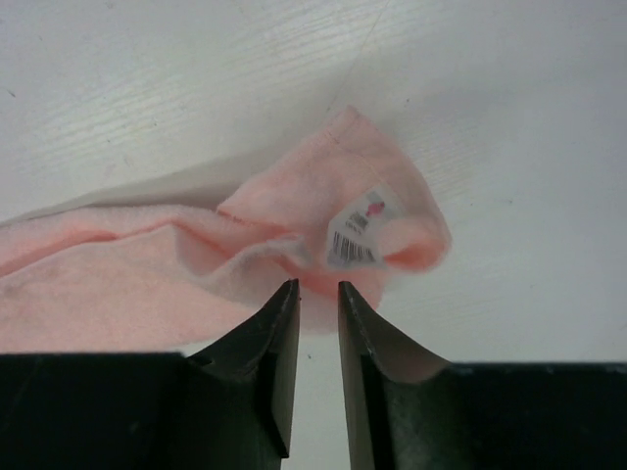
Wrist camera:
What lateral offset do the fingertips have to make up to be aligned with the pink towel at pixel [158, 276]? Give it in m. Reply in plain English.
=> Relative to the jaws, the side-to-side position of the pink towel at pixel [158, 276] is 0.118 meters to the left.
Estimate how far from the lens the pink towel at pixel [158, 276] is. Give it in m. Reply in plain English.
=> Relative to the camera, the pink towel at pixel [158, 276] sits at a depth of 0.281 meters.
